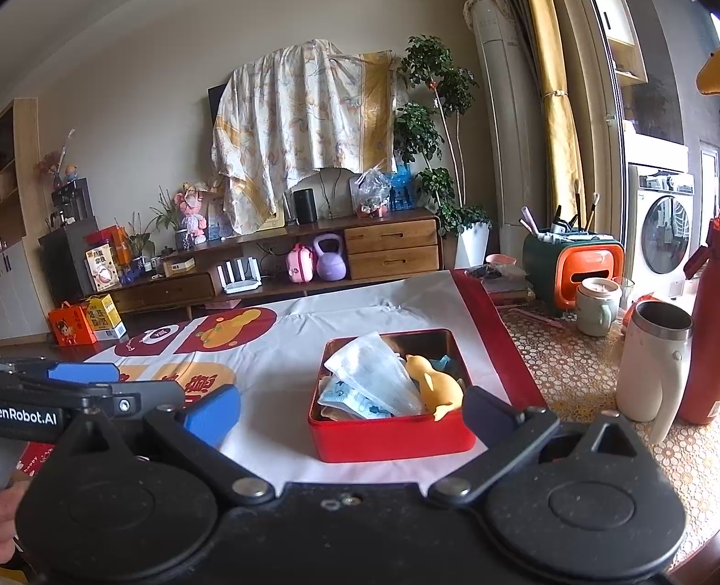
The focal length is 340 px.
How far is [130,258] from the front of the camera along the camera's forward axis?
2161mm

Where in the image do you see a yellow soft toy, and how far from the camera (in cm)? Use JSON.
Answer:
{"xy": [436, 386], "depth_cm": 34.8}

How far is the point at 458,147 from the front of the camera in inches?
70.35

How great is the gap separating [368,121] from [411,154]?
1.056 ft

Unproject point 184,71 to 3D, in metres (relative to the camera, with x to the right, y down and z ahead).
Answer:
(-1.184, -1.531, 1.761)

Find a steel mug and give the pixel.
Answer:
[654,363]

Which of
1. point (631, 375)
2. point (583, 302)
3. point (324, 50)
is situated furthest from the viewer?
point (324, 50)

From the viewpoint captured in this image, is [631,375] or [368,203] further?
[368,203]

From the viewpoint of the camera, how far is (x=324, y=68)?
170.0cm

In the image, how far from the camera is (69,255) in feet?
6.045

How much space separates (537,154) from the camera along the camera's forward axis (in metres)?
1.530

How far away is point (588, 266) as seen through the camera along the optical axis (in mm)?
536

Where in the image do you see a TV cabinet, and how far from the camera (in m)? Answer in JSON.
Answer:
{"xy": [277, 257], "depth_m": 2.200}

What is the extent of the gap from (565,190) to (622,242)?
0.409 m

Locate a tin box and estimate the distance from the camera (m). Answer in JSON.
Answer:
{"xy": [392, 437], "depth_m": 0.326}

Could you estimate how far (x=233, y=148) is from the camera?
6.049ft

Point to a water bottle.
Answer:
(714,326)

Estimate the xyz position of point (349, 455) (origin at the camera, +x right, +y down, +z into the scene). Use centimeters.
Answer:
(-1.1, 17.5, 34.0)

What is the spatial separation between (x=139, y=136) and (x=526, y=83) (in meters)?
2.504

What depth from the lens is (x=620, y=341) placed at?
0.467 metres

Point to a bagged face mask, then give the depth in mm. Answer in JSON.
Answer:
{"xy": [374, 377], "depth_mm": 375}

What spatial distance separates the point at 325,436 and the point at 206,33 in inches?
100.56

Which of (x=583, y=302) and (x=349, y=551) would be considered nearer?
(x=349, y=551)
